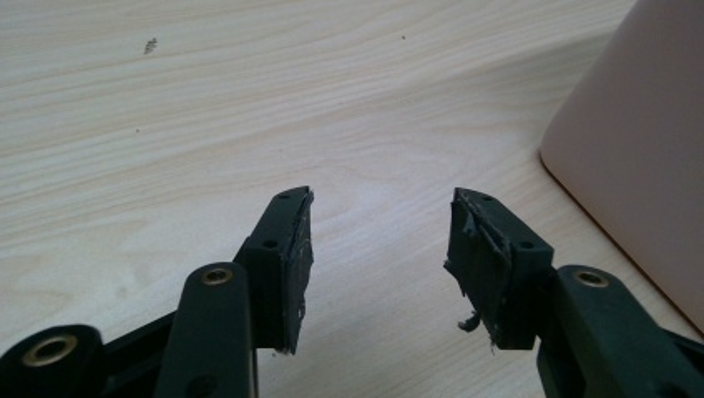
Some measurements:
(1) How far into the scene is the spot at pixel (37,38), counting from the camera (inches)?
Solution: 8.3 in
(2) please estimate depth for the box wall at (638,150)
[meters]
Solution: 0.141 m
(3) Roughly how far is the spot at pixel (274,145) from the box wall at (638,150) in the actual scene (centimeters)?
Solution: 15.7 cm
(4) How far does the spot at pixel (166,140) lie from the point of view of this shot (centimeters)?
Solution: 17.8 cm
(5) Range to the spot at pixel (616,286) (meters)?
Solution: 0.066 m
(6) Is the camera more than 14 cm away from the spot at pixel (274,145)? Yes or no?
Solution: yes
